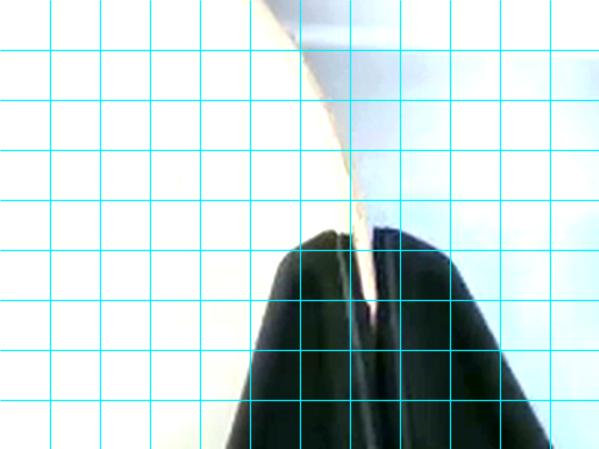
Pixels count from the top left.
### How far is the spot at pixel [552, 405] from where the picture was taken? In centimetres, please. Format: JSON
{"result_cm": 84}

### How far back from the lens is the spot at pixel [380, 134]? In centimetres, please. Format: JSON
{"result_cm": 79}

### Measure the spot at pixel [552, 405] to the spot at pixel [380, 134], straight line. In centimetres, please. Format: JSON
{"result_cm": 28}

